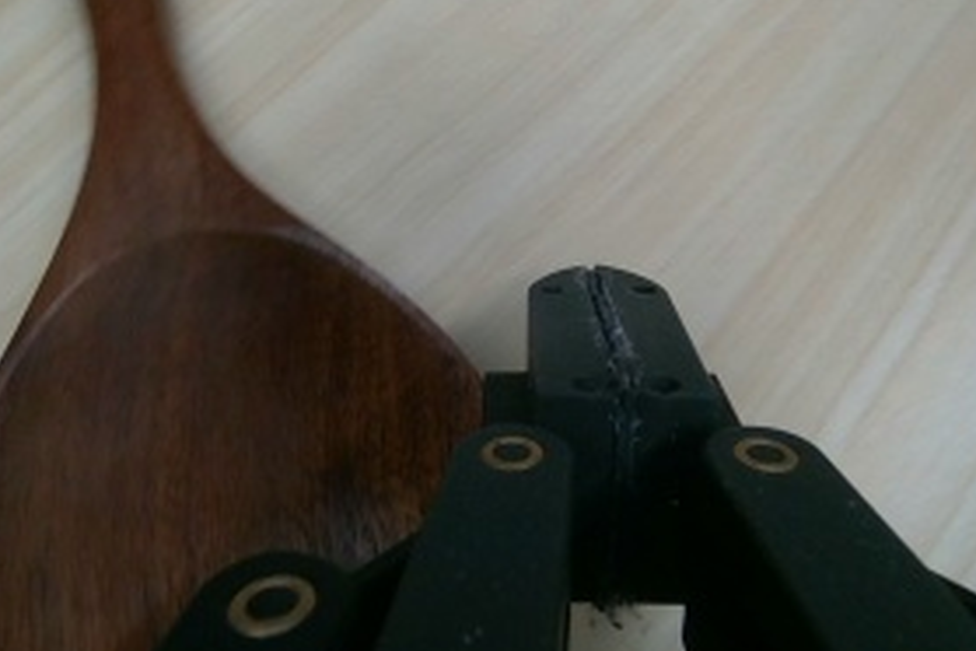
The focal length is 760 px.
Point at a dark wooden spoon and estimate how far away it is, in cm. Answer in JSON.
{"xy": [229, 407], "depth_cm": 9.5}
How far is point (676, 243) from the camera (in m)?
0.129
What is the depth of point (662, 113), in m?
0.137
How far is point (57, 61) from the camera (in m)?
0.130
